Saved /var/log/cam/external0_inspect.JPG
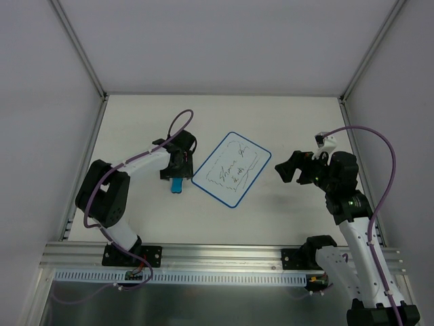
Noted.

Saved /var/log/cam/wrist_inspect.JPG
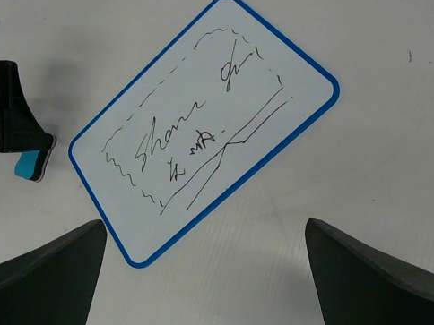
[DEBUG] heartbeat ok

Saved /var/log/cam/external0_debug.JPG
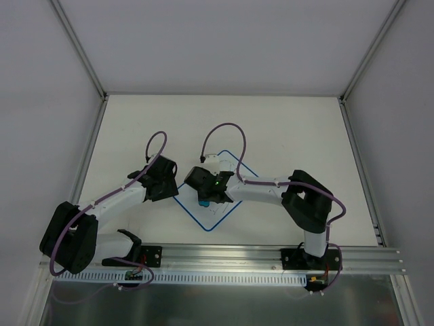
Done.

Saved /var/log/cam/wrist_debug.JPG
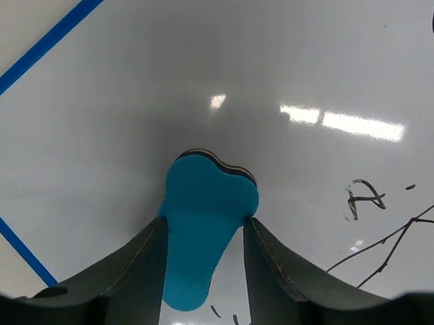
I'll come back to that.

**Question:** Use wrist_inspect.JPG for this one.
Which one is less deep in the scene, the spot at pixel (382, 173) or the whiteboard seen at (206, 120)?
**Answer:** spot at pixel (382, 173)

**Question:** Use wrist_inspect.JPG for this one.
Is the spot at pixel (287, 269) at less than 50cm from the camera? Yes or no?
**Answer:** yes

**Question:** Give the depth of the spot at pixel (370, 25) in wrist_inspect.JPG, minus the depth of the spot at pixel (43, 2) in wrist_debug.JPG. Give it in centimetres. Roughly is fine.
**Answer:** 21

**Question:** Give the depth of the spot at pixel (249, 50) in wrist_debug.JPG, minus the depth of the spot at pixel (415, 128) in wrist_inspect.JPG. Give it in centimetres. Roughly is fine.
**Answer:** -17

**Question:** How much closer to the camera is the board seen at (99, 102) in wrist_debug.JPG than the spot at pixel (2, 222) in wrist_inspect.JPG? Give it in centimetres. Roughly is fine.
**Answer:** 32

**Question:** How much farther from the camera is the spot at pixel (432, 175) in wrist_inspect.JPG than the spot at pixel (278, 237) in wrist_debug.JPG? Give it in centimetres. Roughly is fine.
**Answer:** 13

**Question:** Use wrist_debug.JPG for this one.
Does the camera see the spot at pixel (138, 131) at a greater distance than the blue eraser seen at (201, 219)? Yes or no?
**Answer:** yes

